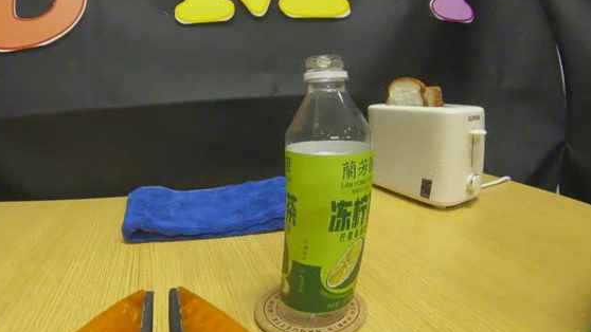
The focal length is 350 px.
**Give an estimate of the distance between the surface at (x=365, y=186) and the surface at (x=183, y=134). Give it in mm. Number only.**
429

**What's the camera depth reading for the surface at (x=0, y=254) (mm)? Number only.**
268

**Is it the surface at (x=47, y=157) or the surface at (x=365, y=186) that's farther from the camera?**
surface at (x=47, y=157)

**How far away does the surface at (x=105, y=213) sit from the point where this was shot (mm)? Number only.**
453

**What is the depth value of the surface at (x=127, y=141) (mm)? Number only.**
532

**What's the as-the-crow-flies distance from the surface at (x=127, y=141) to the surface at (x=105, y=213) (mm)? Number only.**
157

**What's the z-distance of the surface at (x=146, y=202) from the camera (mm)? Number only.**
426

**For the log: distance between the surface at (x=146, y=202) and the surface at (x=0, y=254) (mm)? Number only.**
213

